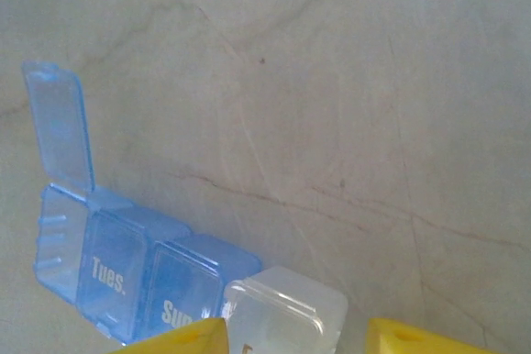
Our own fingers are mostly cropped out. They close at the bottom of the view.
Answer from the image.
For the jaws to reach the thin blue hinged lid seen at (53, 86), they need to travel 10.5 cm to the left, 4.9 cm up and 9.4 cm forward.
